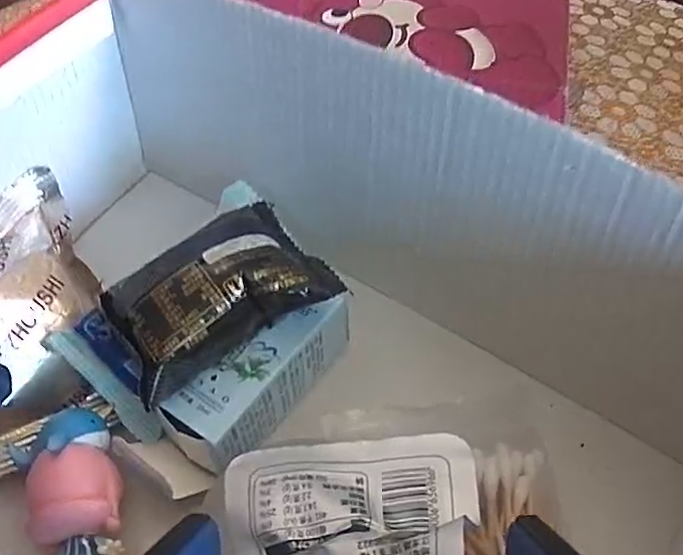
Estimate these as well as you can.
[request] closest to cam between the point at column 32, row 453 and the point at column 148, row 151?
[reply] the point at column 32, row 453
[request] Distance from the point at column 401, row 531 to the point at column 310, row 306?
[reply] roughly 8.8 cm
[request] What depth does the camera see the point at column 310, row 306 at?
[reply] roughly 25.1 cm
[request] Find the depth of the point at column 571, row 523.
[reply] roughly 23.4 cm
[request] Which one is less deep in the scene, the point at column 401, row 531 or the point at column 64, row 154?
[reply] the point at column 401, row 531
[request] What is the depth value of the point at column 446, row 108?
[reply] roughly 21.5 cm
